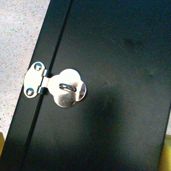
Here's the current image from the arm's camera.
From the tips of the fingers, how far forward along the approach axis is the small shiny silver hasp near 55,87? about 0.2 inches
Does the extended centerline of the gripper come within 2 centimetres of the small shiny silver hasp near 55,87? no
